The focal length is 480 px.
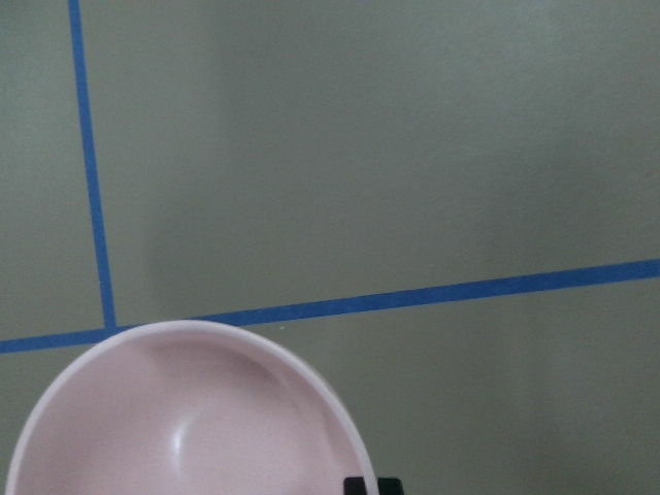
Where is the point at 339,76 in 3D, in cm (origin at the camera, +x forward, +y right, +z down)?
(31.4, 0.6, -11.2)

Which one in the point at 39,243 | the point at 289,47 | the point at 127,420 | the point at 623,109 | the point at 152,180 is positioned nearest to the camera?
the point at 127,420

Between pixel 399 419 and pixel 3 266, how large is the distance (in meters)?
0.337

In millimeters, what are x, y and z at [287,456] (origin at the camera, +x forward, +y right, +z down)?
(197, -18, 87)

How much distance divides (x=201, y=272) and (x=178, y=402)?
152 mm

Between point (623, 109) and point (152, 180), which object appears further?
point (152, 180)

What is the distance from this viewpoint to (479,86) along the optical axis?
11.42 inches

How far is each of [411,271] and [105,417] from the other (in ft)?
0.610

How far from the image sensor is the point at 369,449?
0.993ft

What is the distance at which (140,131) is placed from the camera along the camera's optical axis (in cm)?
35.5

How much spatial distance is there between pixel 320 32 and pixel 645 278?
9.81 inches

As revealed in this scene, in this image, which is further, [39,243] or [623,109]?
[39,243]

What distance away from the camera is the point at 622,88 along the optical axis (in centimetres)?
26.8

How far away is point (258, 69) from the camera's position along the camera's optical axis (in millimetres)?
330

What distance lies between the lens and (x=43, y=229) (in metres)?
0.378

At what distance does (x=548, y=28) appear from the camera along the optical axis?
28.0 cm

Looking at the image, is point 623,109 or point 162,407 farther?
point 623,109

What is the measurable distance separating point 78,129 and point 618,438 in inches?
16.66

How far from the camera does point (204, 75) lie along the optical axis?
0.342 metres

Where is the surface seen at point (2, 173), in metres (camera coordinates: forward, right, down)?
(0.392, -0.271, -0.060)

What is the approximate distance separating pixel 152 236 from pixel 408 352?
0.202m

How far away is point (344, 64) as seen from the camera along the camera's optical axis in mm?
313

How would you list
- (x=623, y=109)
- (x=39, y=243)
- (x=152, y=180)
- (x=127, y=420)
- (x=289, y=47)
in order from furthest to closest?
(x=39, y=243)
(x=152, y=180)
(x=289, y=47)
(x=623, y=109)
(x=127, y=420)
